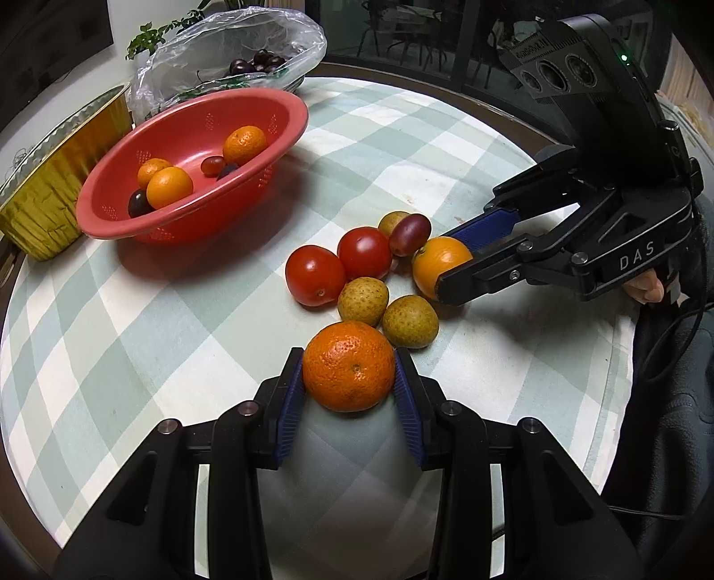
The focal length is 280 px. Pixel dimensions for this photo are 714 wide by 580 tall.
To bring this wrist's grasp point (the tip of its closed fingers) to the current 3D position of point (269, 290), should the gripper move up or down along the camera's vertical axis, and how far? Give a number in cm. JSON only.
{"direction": "up", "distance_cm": 3.3}

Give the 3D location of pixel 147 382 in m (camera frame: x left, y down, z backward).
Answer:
(0.115, 0.055, -0.120)

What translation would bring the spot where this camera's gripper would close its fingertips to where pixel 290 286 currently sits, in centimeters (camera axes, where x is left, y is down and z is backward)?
(2.9, -3.5, -0.5)

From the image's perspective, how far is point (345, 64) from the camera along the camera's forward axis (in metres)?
1.860

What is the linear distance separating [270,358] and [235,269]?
63 mm

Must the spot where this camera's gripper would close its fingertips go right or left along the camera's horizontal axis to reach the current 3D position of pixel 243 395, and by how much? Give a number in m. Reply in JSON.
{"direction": "left", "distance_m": 0.052}

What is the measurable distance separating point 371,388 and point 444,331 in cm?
6.6

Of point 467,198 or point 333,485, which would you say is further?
point 467,198

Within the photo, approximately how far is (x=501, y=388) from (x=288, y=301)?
0.130 metres

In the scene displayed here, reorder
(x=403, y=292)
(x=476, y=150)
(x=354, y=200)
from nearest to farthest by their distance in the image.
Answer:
(x=403, y=292) < (x=354, y=200) < (x=476, y=150)

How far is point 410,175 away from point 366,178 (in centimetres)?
3.8

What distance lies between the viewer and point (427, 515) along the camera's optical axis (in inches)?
3.68

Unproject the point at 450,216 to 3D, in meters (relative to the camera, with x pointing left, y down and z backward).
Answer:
(-0.077, -0.053, -0.194)

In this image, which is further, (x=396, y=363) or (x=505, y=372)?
(x=505, y=372)

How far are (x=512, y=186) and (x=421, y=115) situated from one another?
0.692 feet

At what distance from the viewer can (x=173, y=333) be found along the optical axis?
13.7 centimetres

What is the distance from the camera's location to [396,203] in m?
0.197

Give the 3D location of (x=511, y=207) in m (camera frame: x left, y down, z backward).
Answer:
(-0.100, -0.048, -0.142)

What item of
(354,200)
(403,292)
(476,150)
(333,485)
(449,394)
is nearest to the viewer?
(333,485)

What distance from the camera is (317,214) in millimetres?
188

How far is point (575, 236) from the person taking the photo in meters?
0.083

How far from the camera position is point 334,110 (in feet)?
0.941

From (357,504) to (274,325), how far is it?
10.2 cm

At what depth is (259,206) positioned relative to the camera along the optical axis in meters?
0.191

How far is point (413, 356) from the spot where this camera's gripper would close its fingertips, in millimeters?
35

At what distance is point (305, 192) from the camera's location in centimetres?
19.9

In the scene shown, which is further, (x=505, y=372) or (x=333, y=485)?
(x=505, y=372)
